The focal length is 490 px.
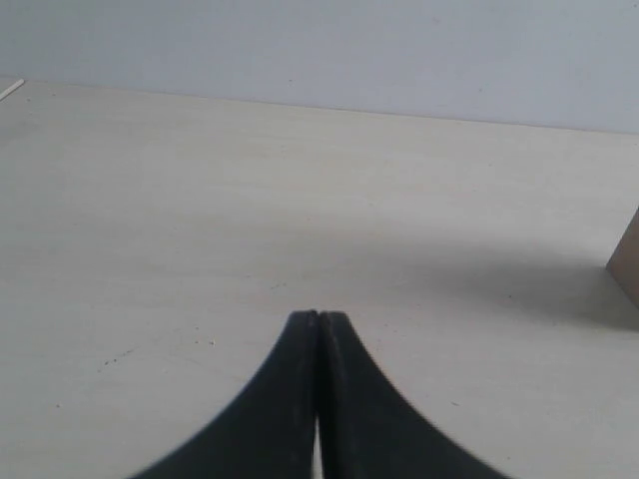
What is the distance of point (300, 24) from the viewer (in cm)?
59.0

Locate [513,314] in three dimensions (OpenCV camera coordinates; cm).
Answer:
(15.0, 7.5, 37.8)

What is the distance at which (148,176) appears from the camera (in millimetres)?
489

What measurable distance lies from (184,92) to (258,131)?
0.433 ft

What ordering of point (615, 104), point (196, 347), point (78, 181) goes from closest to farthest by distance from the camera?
1. point (196, 347)
2. point (78, 181)
3. point (615, 104)

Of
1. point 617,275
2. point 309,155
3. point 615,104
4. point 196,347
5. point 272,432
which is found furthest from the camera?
point 615,104

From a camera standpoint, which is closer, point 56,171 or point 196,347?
point 196,347

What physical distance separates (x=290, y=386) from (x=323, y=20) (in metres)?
0.570

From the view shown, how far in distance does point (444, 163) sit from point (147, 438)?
0.424 m

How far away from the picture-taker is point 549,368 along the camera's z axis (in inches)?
13.31

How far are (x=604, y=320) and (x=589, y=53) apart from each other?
38.4cm

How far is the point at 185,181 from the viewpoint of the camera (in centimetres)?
48.7

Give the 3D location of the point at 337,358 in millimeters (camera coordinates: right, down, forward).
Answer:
(4, 27, 92)

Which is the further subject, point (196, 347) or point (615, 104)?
point (615, 104)

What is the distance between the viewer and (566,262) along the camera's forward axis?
17.17 inches

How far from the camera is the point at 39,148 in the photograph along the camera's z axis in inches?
20.18

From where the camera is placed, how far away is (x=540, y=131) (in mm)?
668

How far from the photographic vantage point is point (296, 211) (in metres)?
0.463

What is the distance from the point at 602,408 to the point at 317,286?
0.205 metres

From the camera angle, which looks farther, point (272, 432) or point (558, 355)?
point (558, 355)

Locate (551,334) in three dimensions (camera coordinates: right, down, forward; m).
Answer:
(0.172, 0.086, 0.365)

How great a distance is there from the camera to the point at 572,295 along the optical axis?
1.319ft

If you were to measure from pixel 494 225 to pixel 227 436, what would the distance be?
448 mm
